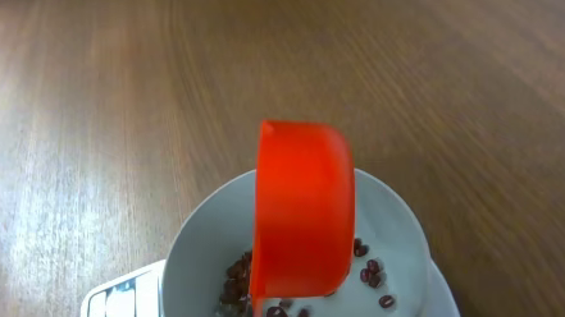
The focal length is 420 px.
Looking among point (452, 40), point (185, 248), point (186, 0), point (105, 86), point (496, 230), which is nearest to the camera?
point (185, 248)

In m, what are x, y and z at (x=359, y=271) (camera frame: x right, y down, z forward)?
(0.040, 0.060, 0.220)

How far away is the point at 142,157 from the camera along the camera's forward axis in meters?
0.384

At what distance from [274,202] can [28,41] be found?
2.197ft

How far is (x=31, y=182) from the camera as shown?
395 mm

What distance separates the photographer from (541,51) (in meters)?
0.366

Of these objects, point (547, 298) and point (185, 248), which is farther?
point (547, 298)

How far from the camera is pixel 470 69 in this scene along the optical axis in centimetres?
36.9

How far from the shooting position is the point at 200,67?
46.4 centimetres

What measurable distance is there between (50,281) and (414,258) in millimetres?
275

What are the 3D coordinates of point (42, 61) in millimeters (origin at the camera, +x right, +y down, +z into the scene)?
(-334, -135, 564)

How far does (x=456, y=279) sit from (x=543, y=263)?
0.050 m

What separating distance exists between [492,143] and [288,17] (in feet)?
0.912

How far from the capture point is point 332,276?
0.111 metres

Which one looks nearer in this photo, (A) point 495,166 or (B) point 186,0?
(A) point 495,166

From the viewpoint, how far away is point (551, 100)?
0.328m

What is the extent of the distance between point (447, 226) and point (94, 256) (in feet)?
0.859

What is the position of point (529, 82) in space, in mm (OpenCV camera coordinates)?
(197, -61, 345)

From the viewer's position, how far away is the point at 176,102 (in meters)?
0.429

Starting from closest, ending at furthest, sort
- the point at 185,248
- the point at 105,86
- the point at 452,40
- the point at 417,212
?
the point at 185,248, the point at 417,212, the point at 452,40, the point at 105,86

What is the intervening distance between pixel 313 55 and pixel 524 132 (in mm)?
206

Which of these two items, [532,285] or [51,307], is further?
[51,307]

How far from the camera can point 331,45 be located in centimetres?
43.6
